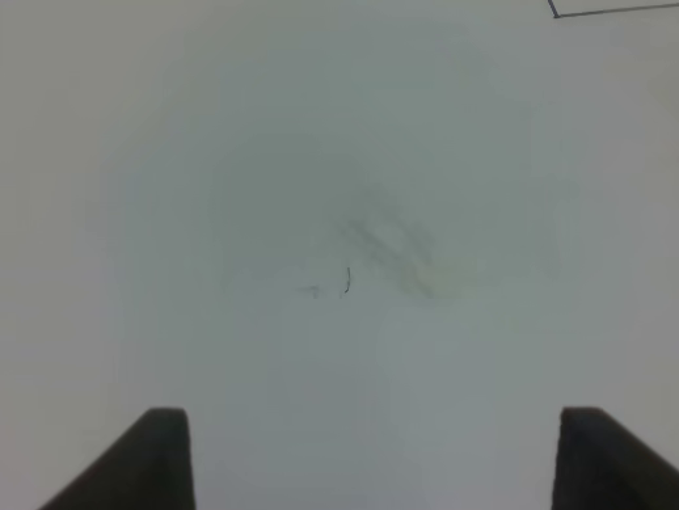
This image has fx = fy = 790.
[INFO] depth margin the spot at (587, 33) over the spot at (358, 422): 0.126m.
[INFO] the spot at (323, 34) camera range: 0.478m.
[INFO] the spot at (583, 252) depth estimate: 0.389m.
